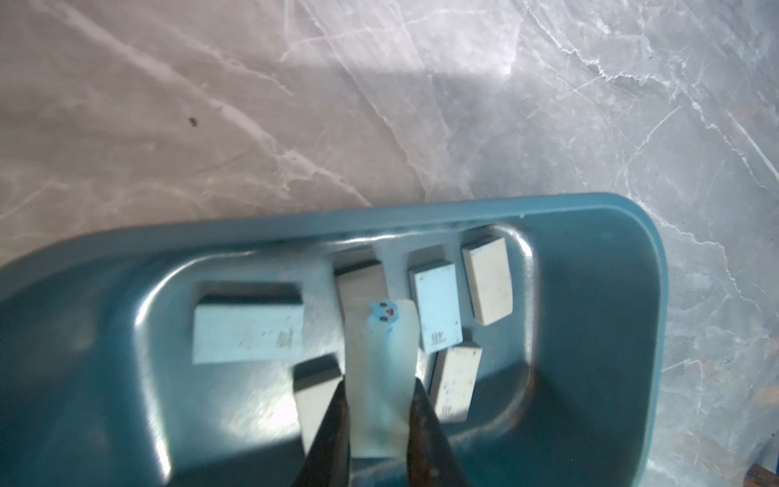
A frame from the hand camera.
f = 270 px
If pixels are streamed from the bottom row upward, does the pale eraser seen at (455, 371) arrive after the white eraser seen at (485, 257)?
[A] no
[B] yes
A
If the photo were read like a map with north at the top, which of the pale eraser seen at (455, 371) or the white eraser seen at (485, 257) would be further north?
[A] the white eraser
[B] the pale eraser
A
